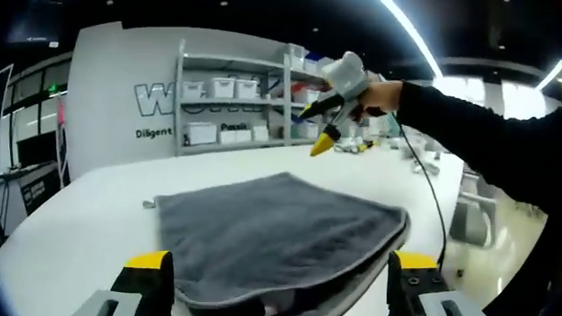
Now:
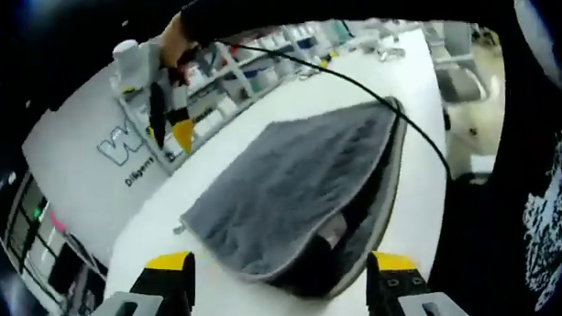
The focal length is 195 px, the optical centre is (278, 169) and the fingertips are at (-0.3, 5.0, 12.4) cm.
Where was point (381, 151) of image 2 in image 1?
[365, 257]
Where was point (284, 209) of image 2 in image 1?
[246, 256]
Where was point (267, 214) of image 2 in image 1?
[229, 249]
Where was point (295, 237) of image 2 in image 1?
[239, 286]
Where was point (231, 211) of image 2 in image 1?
[201, 224]
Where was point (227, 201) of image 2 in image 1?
[204, 214]
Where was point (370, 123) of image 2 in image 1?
[370, 225]
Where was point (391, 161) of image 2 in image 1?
[368, 271]
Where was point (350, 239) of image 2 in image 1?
out of view
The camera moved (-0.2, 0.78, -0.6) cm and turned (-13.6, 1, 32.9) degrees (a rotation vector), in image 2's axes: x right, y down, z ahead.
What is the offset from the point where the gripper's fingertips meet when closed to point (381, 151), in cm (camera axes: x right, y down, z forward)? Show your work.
Match in image 1: (365, 257)
Lens distortion: too large to triangulate
Depth by eye ≈ 19.5 cm
Right of the camera ≈ 11.5 cm
Down from the camera ≈ -2.0 cm
Offset = (right, down, depth) − fingertips = (11.5, -2.0, 19.5) − (-0.3, 5.0, 12.4) = (11.8, -7.0, 7.1) cm
Is that point where the fingertips would close? no
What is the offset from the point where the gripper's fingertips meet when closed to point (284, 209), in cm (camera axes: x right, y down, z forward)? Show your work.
Match in image 1: (246, 256)
Lens distortion: small
Without the rotation = (246, 256) rotated by (13.6, -1, -32.9) degrees = (281, 211)
Shift in x = 281 − 284 = -3 px, too small to triangulate
Depth by eye ≈ 21.3 cm
Right of the camera = (x − centre x) × depth / focal length = (284 − 278) × 21.3 / 195 = 0.7 cm
Down from the camera = (y − centre y) × depth / focal length = (209 − 169) × 21.3 / 195 = 4.4 cm
Offset = (right, down, depth) − fingertips = (0.7, 4.4, 21.3) − (-0.3, 5.0, 12.4) = (1.0, -0.6, 8.9) cm
Is that point where the fingertips would close? no
